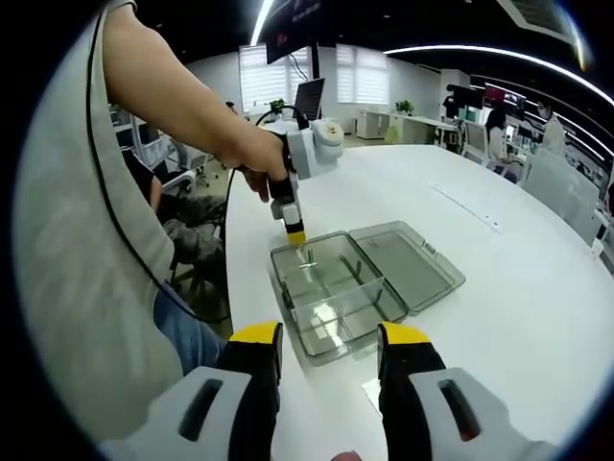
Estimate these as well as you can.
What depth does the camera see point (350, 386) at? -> 17 cm.
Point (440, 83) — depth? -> 382 cm.
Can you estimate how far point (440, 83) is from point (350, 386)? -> 664 cm.
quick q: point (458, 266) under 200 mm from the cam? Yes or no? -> No.
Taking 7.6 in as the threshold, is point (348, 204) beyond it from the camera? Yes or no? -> Yes.
